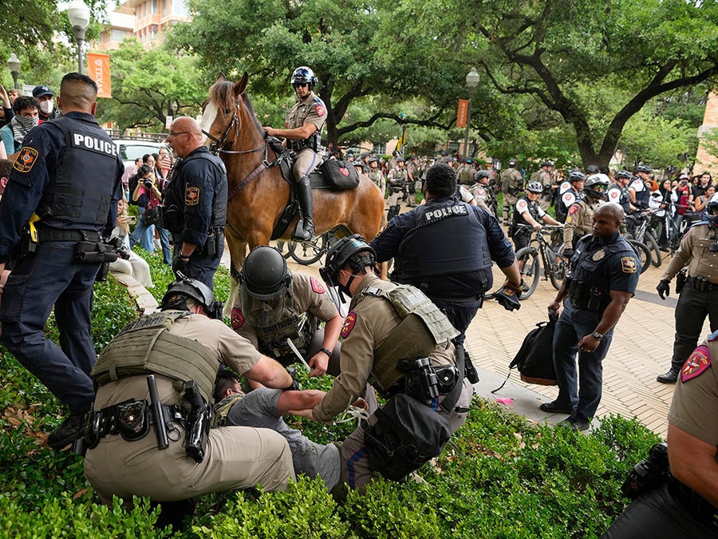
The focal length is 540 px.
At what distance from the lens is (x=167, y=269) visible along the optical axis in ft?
27.9

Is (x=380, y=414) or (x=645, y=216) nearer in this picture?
(x=380, y=414)

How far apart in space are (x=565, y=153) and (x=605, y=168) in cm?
304

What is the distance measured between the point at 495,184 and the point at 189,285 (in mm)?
20859

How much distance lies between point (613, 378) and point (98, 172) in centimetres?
573

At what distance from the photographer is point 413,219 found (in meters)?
4.46

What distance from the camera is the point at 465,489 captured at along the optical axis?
10.2ft

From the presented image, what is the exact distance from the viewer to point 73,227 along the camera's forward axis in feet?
10.4

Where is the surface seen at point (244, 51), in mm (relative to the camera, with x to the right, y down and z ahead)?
(-4366, -8281, 20381)

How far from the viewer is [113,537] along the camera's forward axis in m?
1.96

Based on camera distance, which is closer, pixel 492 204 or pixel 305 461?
pixel 305 461

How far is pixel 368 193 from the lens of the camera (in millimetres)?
7649

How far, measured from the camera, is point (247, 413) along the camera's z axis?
3124 millimetres

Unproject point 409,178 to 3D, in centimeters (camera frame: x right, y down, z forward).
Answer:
(206, -376, 2257)

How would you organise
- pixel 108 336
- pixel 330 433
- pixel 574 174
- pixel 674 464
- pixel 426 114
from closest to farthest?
pixel 674 464 < pixel 330 433 < pixel 108 336 < pixel 574 174 < pixel 426 114

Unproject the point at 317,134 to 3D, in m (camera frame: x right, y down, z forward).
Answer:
(-0.53, -1.71, 6.85)

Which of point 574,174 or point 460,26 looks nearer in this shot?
point 574,174

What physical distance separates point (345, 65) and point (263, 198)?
14213 mm

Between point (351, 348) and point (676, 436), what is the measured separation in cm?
147

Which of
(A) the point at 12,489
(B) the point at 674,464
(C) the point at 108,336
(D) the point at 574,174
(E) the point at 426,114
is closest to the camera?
(B) the point at 674,464

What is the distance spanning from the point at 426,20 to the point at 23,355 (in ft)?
50.0

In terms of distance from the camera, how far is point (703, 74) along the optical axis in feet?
50.9

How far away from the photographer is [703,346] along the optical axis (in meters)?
2.29
